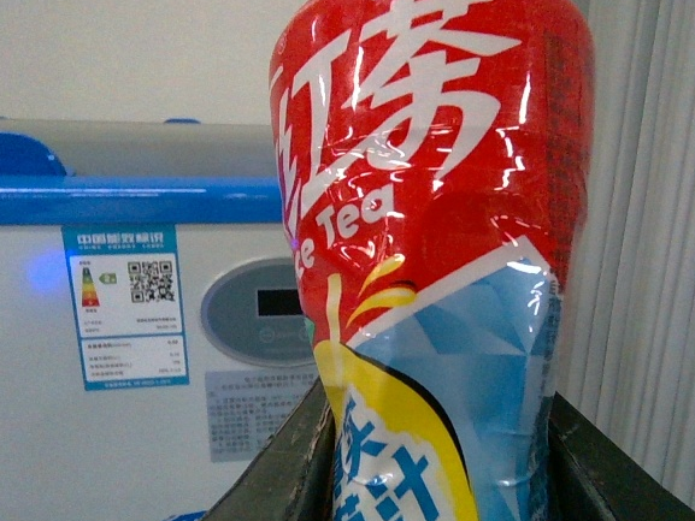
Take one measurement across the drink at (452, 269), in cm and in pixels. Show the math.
Physical size ≈ 4.2 cm
Endpoints: (295, 269), (567, 269)
Size in the image = 567 - 295 = 272 px
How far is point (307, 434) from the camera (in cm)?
7.3
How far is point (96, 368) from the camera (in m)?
0.265
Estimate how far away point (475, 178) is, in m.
0.067
